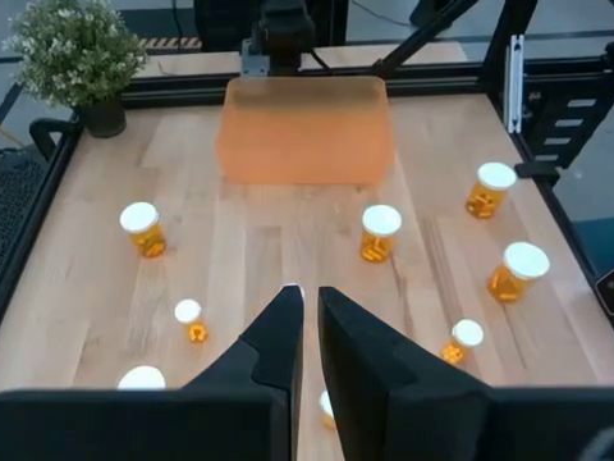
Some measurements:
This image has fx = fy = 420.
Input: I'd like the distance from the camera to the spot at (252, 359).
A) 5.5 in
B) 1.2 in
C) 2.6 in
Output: C
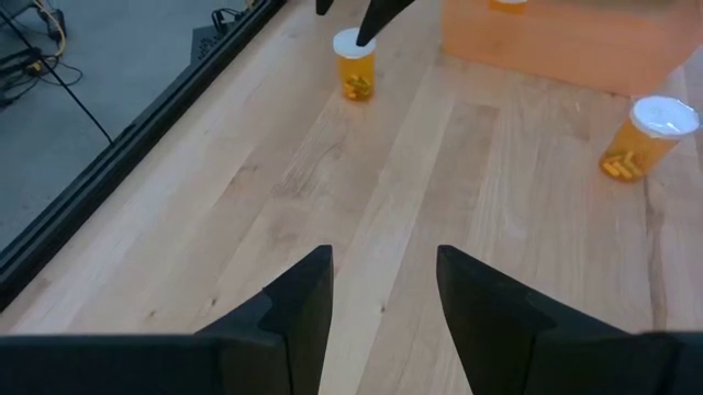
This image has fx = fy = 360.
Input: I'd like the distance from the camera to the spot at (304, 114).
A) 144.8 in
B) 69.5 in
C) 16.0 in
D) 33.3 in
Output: C
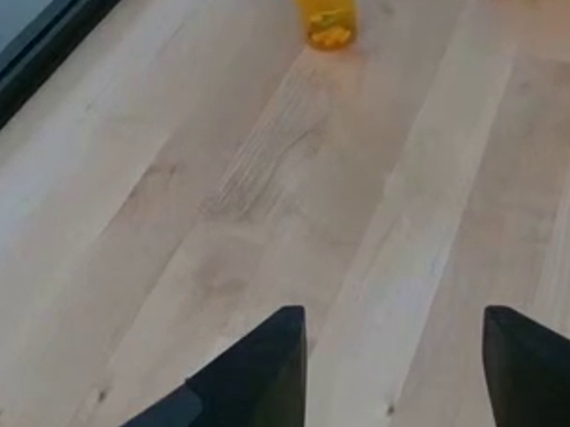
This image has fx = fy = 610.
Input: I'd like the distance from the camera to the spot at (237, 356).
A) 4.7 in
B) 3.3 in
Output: B
